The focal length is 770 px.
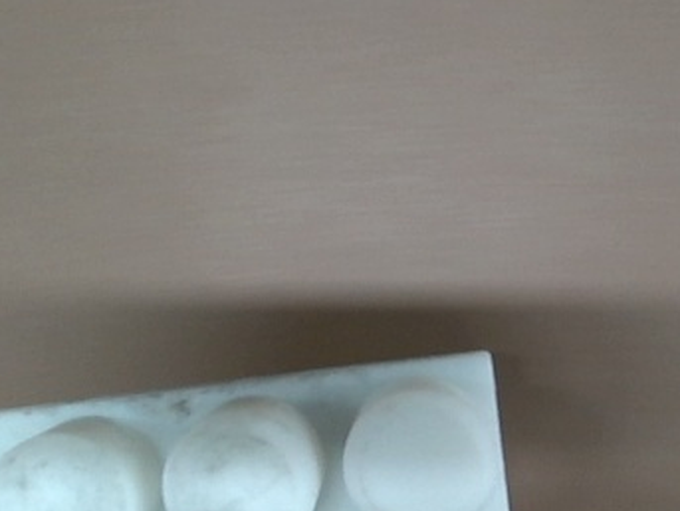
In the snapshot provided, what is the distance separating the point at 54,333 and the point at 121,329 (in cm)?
1.4

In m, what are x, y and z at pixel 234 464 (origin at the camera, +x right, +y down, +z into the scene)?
(-0.018, 0.036, 0.131)

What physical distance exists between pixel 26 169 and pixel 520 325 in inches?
4.05

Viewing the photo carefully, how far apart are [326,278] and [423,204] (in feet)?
0.079

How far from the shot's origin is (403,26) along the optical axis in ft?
0.502

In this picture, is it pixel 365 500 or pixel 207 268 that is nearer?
pixel 365 500

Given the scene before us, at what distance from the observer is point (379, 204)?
0.153 metres

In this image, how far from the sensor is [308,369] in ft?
0.507

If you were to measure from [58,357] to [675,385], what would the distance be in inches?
4.87

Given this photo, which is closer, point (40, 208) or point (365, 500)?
point (365, 500)

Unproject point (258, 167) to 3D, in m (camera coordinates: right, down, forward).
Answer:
(-0.016, -0.017, 0.155)

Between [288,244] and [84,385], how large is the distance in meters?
0.050

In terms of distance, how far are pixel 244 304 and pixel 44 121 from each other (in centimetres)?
5.3

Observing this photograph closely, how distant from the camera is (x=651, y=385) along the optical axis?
147 millimetres

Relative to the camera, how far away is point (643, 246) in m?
0.147

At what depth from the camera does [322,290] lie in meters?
0.154

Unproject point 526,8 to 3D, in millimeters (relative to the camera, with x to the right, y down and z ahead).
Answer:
(37, -48, 151)

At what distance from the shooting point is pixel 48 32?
0.160 meters

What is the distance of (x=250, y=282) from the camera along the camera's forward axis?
15.5 cm

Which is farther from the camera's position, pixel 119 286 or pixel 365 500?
pixel 119 286

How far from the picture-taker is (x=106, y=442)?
142 mm
